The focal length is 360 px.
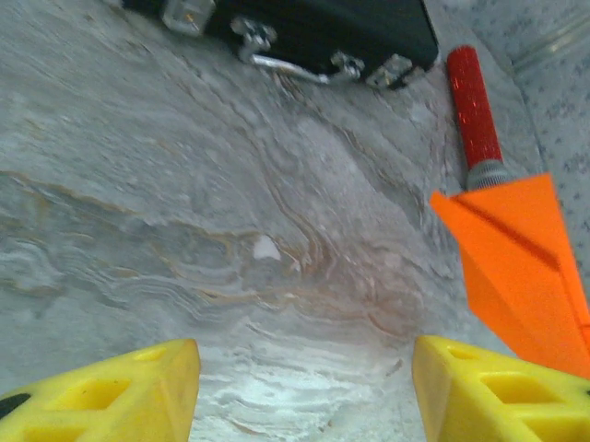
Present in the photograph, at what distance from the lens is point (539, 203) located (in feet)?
0.750

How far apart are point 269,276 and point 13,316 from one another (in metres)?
0.142

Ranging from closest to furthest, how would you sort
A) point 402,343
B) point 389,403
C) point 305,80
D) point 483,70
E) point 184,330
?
point 184,330 < point 389,403 < point 402,343 < point 305,80 < point 483,70

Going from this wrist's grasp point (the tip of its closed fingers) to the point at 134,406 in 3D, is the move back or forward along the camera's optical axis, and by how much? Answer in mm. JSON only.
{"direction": "back", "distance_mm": 32}

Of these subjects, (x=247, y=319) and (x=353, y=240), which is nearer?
(x=247, y=319)

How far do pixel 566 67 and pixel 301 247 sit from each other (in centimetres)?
71.3

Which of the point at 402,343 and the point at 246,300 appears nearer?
the point at 246,300

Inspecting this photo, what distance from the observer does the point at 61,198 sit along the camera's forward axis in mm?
191

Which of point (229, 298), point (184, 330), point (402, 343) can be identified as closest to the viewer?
point (184, 330)

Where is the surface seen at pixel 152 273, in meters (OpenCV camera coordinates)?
(-0.085, 0.030, 0.208)

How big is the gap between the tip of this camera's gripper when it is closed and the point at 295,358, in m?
0.164

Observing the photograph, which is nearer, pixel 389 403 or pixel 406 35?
pixel 389 403

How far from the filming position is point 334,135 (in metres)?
0.333

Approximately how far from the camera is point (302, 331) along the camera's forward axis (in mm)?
255

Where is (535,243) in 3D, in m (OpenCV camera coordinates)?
(0.151, 0.014, 0.230)

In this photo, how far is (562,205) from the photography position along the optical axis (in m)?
0.662

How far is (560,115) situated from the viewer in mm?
677

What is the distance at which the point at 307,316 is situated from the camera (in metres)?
0.261

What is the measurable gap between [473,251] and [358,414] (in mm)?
145

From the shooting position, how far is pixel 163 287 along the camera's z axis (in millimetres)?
209

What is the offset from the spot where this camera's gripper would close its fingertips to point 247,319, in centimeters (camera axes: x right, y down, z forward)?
(-3.5, 2.9, 14.0)

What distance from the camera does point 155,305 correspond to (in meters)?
0.204

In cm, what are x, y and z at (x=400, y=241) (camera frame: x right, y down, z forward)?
(9.7, 1.9, 34.6)

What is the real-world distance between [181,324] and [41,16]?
200 mm

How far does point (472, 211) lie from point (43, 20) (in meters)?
0.298

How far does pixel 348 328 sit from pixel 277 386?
0.074 m

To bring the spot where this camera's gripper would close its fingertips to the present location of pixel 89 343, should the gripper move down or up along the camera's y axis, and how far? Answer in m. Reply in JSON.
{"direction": "down", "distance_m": 0.026}
